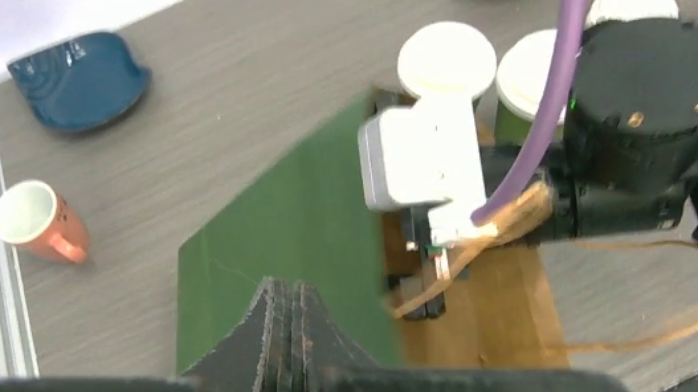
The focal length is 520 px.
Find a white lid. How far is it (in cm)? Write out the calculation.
Pixel: (448, 58)
Opposite edges: (399, 57), (496, 61)
Apparent size = √((496 − 399)² + (61 − 57)²) = 97 px
Real size ≈ 8.7 cm
Distance from the camera = focal length × real size ÷ apparent size = 520 × 8.7 ÷ 97 = 46.6 cm
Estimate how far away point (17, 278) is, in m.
0.59
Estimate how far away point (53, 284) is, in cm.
57.7
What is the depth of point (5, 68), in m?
0.76
